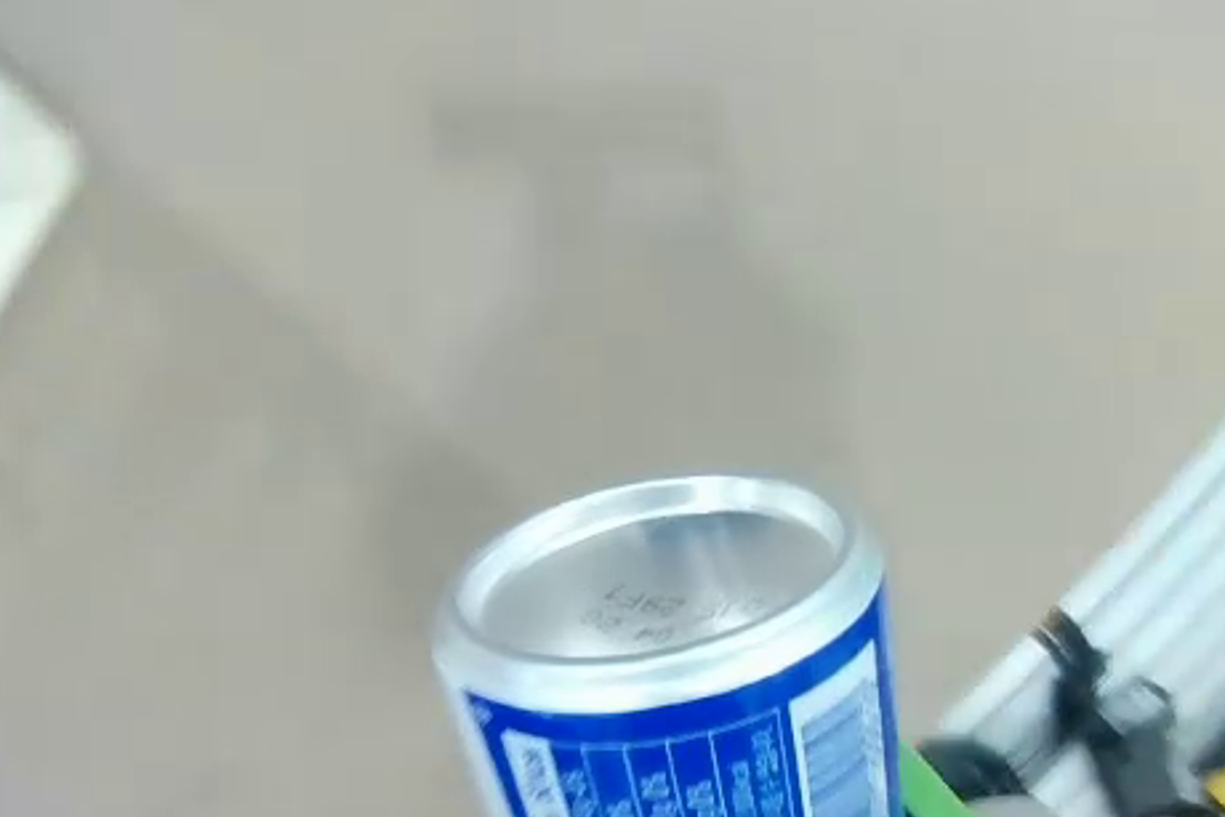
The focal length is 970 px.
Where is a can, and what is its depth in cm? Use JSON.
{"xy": [691, 797], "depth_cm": 9.4}
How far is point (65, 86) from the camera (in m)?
0.24
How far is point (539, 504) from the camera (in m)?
0.30
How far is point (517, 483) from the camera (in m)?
0.30
